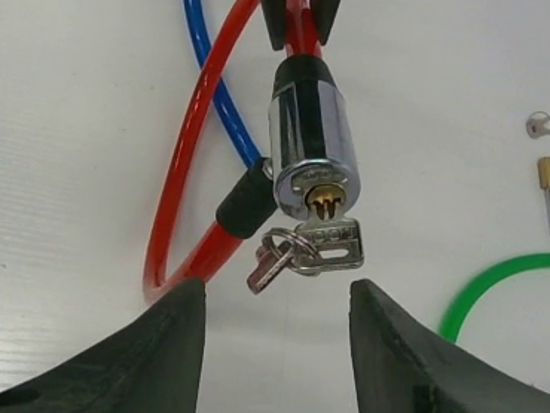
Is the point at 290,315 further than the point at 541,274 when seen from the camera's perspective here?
No

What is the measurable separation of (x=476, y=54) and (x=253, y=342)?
317 millimetres

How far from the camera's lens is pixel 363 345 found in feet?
0.400

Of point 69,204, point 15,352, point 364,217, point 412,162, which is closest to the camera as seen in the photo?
point 15,352

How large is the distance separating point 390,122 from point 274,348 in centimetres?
19.5

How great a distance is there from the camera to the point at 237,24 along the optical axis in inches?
14.45

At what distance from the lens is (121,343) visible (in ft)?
0.324

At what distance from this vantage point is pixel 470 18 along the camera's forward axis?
1.669 feet

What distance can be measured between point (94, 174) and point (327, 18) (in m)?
0.194

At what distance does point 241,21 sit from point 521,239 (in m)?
0.276

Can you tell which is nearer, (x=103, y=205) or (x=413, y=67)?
(x=103, y=205)

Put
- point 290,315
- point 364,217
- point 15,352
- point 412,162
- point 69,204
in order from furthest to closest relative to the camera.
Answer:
point 412,162, point 364,217, point 290,315, point 69,204, point 15,352

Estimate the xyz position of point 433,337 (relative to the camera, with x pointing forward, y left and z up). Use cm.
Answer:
(10.5, -2.9, -2.4)

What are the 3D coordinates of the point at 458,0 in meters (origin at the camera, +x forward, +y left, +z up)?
(0.510, -0.160, 0.180)

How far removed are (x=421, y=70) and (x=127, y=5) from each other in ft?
0.764

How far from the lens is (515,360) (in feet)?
1.403

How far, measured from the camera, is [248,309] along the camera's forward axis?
366 millimetres

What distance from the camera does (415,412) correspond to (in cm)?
7.5

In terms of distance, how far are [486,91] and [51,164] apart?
35.1cm

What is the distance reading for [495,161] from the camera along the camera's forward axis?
1.556 feet

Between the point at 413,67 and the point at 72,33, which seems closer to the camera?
the point at 72,33

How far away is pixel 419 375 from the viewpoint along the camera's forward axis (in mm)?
84

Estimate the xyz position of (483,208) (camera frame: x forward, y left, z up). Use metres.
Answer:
(0.456, -0.164, -0.002)
